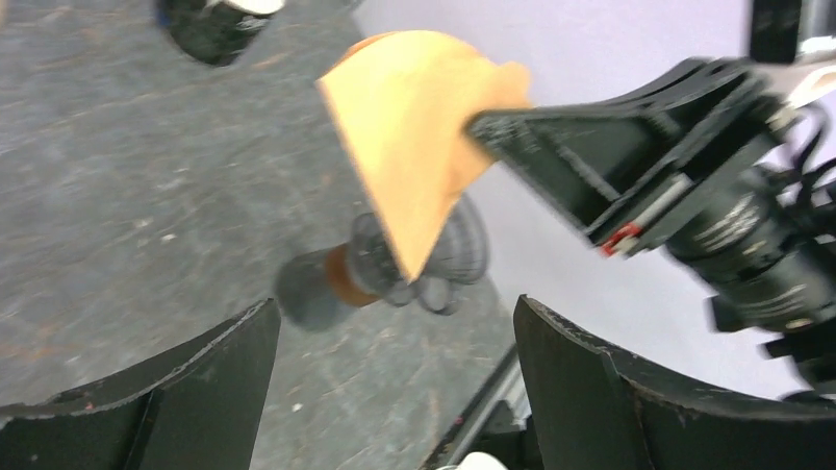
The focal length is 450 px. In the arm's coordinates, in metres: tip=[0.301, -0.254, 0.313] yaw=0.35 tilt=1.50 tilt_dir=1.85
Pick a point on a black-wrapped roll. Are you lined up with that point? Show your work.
Black-wrapped roll: at (214, 26)
Spot straight below the gripper: (119, 441)
Offset right in the picture ≈ -0.054 m (measured in the arm's xy plane; from this camera angle, the point appears right of the landing spot)
Offset up in the picture ≈ 0.388 m
Picture right, in the arm's axes = (cos(yaw), sin(yaw)) = (cos(0.35), sin(0.35)) = (0.939, 0.343)
Picture up, in the arm's axes = (-sin(yaw), cos(yaw)) = (-0.343, 0.939)
Move = offset right × picture right + offset up × picture up = -0.054 × (0.939, 0.343) + 0.388 × (-0.343, 0.939) = (-0.184, 0.346) m
Target = tip + move = (0.301, -0.254) + (-0.184, 0.346) = (0.117, 0.092) m
Distance to move = √((-0.184)² + 0.346²) = 0.392 m
Lined up (within 0.02 m)? 0.392 ≥ 0.02, so no
